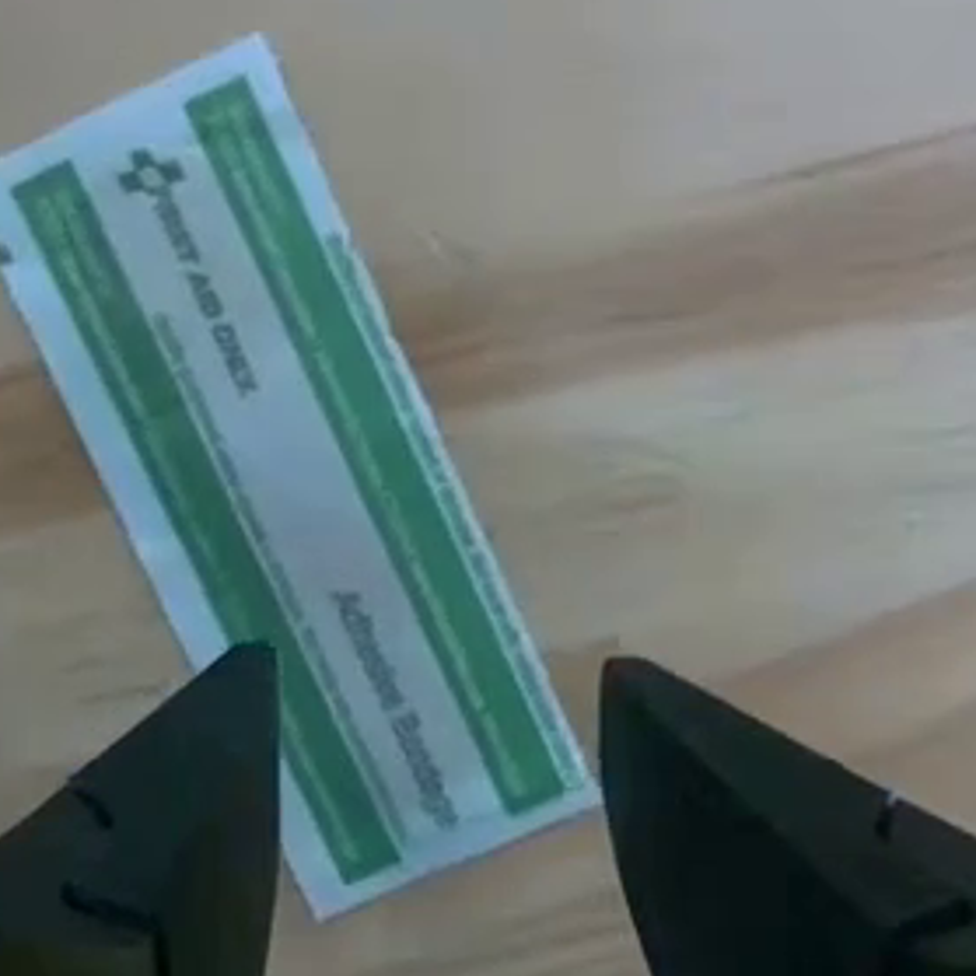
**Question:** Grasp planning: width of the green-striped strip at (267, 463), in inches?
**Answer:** around 1.4 inches

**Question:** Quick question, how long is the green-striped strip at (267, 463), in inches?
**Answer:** around 3.5 inches

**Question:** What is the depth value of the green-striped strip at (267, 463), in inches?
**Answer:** around 4.8 inches

